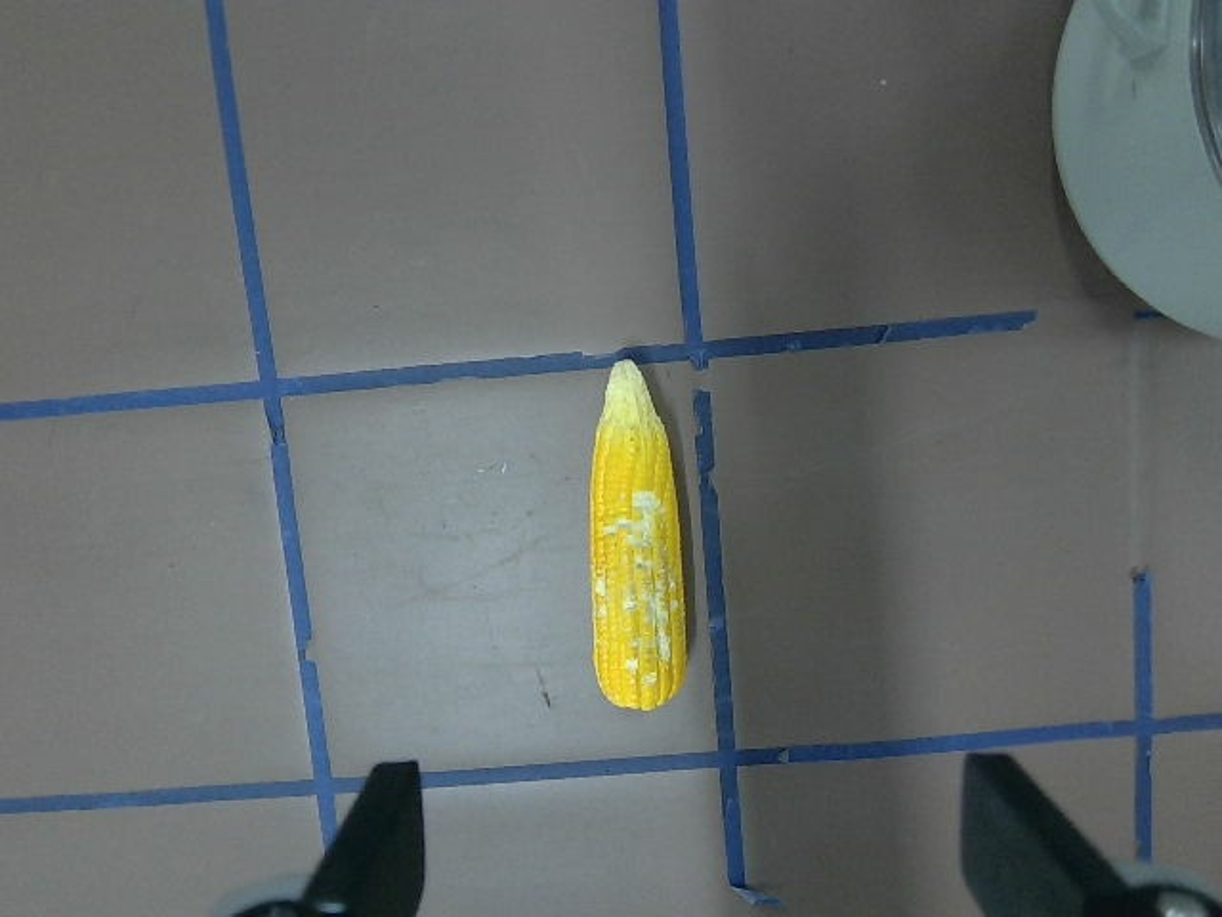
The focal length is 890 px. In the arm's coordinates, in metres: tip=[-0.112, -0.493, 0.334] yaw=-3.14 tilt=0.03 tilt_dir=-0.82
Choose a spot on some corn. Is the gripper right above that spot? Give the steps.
Corn: at (634, 507)
Where the gripper would land: (656, 523)
Offset right in the image ≈ -0.011 m
Offset up in the image ≈ 0.009 m
Image right, in the arm's axes = (cos(yaw), sin(yaw)) = (cos(-3.14), sin(-3.14)) = (-1.000, -0.002)
Image up, in the arm's axes = (-sin(yaw), cos(yaw)) = (0.002, -1.000)
Move = offset right × image right + offset up × image up = -0.011 × (-1.000, -0.002) + 0.009 × (0.002, -1.000) = (0.011, -0.009) m
Target = tip + move = (-0.112, -0.493) + (0.011, -0.009) = (-0.101, -0.502) m
Distance to move = √(0.011² + (-0.009)²) = 0.014 m
Lined up (within 0.02 m)? 0.014 < 0.02, so yes
